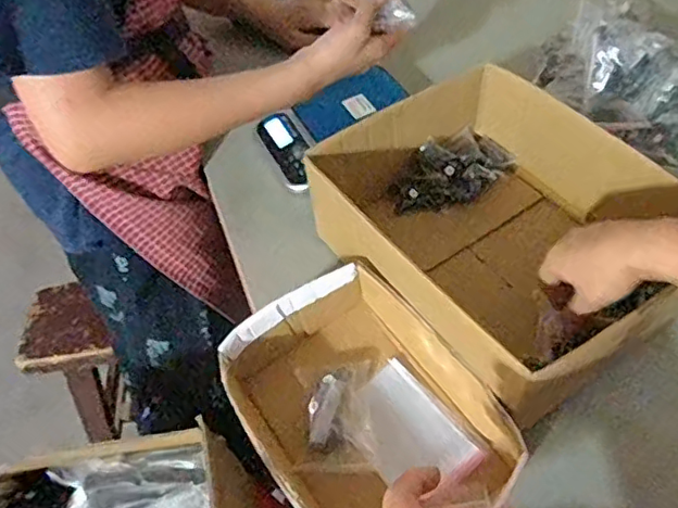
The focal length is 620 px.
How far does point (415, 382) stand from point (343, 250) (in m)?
0.159

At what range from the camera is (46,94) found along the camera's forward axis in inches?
22.83

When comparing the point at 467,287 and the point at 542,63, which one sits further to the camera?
the point at 542,63

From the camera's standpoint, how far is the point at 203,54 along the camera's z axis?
85.7 centimetres

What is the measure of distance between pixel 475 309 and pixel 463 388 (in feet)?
0.424

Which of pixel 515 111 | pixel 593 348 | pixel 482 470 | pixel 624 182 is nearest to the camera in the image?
pixel 593 348

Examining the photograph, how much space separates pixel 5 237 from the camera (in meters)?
2.220

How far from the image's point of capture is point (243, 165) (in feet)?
2.862

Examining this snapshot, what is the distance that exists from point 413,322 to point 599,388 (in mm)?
188

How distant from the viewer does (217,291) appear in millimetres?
889

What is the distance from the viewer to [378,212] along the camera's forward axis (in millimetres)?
703

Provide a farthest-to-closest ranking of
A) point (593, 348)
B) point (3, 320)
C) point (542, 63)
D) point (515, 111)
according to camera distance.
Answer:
point (3, 320)
point (542, 63)
point (515, 111)
point (593, 348)

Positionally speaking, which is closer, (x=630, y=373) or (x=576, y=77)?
(x=630, y=373)

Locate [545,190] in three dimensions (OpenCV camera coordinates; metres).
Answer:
(0.242, -0.074, 0.717)

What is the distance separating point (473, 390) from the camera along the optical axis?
21.11 inches

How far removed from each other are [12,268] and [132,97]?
186.2cm

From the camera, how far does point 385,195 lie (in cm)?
71.1

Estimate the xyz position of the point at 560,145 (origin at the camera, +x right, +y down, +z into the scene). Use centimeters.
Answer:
(24.1, -11.7, 66.7)

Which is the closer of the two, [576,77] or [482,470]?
[482,470]

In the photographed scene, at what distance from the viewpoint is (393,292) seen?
0.585 meters

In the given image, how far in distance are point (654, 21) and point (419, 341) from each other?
698mm

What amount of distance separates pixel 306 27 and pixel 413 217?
39.7 centimetres

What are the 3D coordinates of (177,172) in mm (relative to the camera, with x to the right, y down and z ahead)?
(-205, -104, 802)
